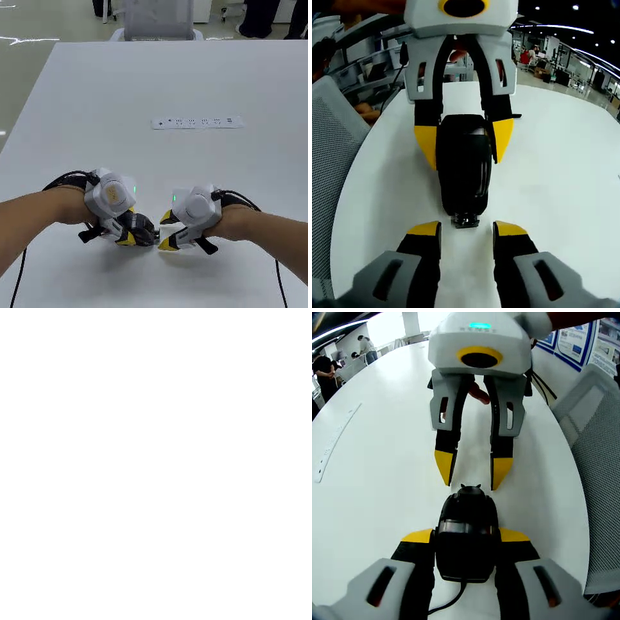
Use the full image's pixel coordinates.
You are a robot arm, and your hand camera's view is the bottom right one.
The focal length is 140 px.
Which is at less depth: the point at (396, 505) or the point at (470, 459)? the point at (396, 505)
Which is at less depth: the point at (381, 504) or the point at (557, 542)? the point at (557, 542)
Give the depth of the point at (424, 520) relative to the camera. Use centimeters. 15.9cm
Where along the depth axis is the point at (567, 513), counting from the camera in centimeters? 15.3cm
Compute the depth of the point at (416, 493) in camera coordinates. Use centimeters. 17.7cm
Report the point-to-point distance between the point at (396, 505) and the point at (381, 504). Use centimeters. 2.8cm
